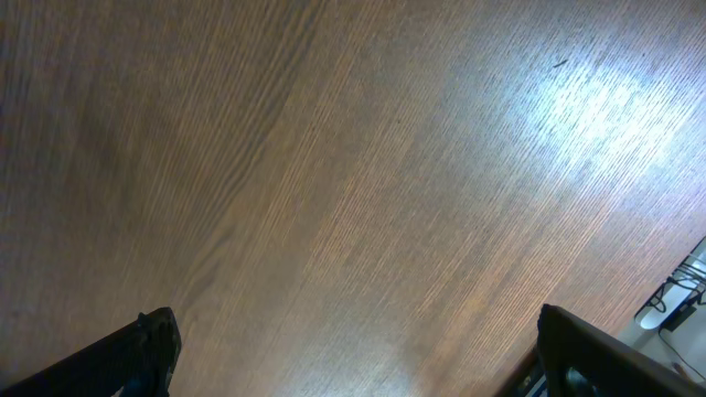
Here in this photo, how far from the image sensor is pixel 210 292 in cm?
32.2

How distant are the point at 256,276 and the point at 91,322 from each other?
0.167 meters

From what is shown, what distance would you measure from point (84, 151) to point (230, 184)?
0.114 metres

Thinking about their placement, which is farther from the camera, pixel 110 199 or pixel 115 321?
pixel 115 321

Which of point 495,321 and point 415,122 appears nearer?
point 415,122

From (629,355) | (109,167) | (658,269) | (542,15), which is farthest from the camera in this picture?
(658,269)

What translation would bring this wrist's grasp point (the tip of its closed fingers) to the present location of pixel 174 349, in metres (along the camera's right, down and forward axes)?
(-0.047, 0.006, 0.002)

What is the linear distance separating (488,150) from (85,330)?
1.300ft

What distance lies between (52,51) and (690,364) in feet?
1.913

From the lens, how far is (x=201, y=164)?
0.922 ft

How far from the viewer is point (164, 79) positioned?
259mm

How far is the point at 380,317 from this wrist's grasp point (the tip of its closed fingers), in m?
0.252

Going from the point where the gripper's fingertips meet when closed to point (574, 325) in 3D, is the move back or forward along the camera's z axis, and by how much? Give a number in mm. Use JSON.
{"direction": "back", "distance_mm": 17}

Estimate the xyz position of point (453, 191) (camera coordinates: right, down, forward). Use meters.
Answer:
(0.085, -0.005, 0.292)

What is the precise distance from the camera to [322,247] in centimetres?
30.8

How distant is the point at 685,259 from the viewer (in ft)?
1.041

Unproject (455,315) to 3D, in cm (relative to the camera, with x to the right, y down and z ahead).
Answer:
(9.9, 11.1, 33.4)

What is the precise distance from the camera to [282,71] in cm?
25.9

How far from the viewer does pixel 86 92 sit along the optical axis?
0.261 m

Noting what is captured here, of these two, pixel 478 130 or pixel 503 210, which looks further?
pixel 503 210

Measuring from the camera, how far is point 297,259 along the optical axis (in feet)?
1.020

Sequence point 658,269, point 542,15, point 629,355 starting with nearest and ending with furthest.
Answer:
point 629,355 < point 542,15 < point 658,269

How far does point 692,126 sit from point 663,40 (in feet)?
0.243

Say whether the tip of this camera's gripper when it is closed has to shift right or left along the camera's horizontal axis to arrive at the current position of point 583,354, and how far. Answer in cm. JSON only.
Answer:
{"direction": "right", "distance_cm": 4.8}

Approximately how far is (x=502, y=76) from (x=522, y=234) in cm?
13.3

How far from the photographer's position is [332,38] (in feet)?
0.826

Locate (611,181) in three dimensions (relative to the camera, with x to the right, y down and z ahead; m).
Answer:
(0.215, -0.013, 0.291)
